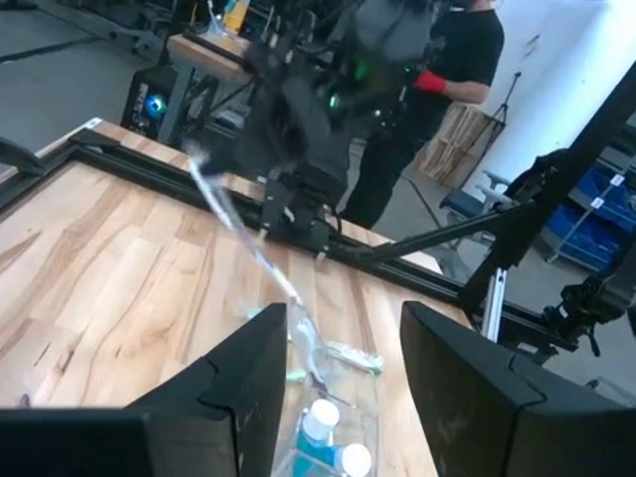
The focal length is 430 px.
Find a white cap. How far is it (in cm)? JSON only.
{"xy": [321, 422], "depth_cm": 32.4}
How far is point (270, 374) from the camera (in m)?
0.080
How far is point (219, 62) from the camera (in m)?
1.752
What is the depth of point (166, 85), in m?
2.311
